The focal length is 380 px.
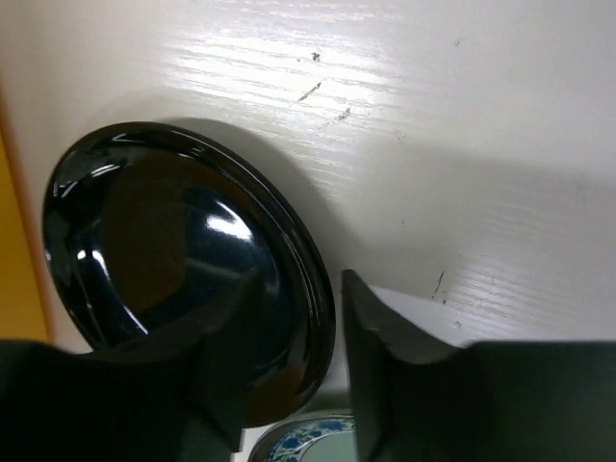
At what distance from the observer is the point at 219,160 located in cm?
13.8

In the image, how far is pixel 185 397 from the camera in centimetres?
6.0

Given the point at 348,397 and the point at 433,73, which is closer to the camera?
the point at 433,73

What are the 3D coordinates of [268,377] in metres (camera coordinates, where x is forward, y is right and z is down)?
(0.169, -0.022, 0.067)

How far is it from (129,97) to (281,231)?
87 millimetres

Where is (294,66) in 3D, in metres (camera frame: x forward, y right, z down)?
(0.130, -0.008, -0.056)

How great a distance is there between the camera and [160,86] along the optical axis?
0.491ft

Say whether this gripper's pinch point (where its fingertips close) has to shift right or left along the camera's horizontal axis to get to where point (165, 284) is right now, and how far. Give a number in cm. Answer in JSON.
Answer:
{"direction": "left", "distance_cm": 6.5}

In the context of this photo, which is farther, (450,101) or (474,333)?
(474,333)

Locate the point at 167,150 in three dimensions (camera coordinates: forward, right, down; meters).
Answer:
(0.145, -0.057, -0.030)

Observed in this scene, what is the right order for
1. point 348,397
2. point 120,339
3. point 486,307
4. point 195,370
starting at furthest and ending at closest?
point 120,339 > point 348,397 > point 486,307 > point 195,370

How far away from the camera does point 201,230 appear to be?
0.157m

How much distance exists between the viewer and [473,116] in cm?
11.8

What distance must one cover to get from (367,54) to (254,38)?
4.0 cm

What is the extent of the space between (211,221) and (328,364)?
0.076 metres

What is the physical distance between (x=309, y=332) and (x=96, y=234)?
11.1 cm

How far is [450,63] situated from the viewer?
0.375 ft

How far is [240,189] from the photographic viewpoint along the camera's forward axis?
0.139 meters

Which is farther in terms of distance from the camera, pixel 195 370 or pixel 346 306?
pixel 346 306

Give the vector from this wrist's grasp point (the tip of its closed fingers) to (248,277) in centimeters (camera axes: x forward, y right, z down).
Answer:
(-2.1, -1.7, -0.2)

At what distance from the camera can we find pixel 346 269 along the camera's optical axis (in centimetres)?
13.9

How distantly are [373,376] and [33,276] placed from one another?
0.228m

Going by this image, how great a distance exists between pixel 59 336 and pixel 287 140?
20.3 centimetres

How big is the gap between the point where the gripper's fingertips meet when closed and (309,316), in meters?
0.016

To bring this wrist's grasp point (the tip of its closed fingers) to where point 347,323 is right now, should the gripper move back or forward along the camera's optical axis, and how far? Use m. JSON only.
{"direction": "back", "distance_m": 0.037}

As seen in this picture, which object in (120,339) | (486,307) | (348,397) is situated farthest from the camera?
(120,339)

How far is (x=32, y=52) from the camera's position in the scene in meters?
0.165
